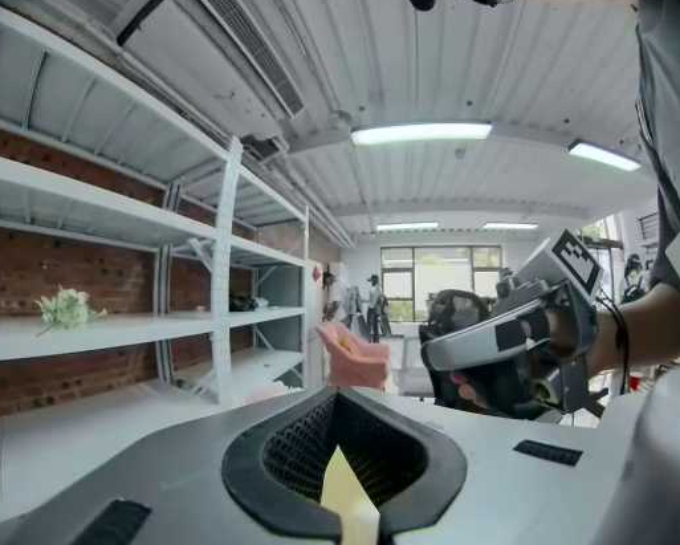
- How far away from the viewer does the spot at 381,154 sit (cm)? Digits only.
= 241.7
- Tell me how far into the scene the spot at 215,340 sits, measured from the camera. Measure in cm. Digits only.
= 79.9
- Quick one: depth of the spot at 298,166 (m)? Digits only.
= 2.627
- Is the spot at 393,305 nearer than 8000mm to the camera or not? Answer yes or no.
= yes
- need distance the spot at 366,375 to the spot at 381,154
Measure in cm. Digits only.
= 258.6
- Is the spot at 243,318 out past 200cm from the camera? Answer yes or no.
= no
